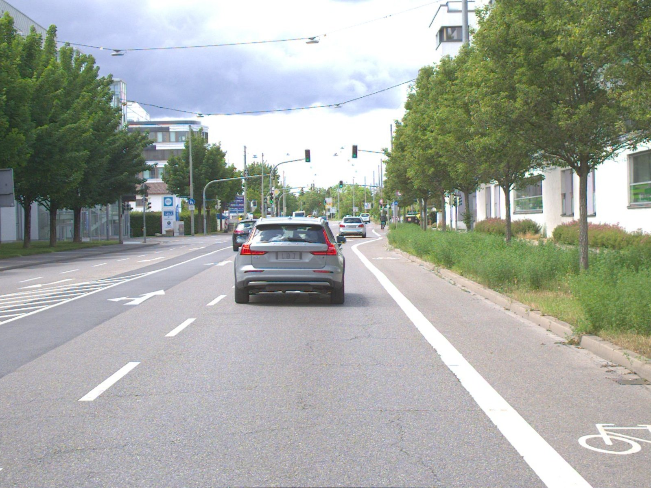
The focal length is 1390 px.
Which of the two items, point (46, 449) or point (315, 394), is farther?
point (315, 394)

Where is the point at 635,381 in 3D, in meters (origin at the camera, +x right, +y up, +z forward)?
(2.81, -1.24, 12.66)

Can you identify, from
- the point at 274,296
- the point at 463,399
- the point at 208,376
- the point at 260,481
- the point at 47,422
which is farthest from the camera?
the point at 274,296

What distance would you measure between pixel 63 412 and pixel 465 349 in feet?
19.7

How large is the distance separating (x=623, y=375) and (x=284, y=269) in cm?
979

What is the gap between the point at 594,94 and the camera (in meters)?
26.4

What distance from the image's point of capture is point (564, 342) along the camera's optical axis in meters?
16.3

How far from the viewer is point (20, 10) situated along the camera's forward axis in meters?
68.8

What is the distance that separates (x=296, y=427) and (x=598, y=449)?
211 centimetres

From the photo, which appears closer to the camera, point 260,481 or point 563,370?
point 260,481

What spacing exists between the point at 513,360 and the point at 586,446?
526cm

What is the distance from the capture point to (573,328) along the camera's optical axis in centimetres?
1753

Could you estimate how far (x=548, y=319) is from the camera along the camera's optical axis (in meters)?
19.7

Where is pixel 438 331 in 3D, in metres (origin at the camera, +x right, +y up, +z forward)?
(1.42, -1.10, 17.59)

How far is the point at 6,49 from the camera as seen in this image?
60373 mm

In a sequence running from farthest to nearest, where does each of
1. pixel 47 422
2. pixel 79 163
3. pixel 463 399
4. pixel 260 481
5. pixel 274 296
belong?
pixel 79 163, pixel 274 296, pixel 463 399, pixel 47 422, pixel 260 481

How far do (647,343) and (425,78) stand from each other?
45808 millimetres

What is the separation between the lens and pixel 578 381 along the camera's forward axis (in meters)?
12.7

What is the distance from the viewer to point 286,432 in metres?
9.68

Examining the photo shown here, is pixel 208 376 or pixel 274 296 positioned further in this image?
pixel 274 296

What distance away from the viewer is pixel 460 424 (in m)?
10.0

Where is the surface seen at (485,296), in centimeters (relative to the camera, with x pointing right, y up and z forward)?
(285, -93, 2491)

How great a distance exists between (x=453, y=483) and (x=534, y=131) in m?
19.0
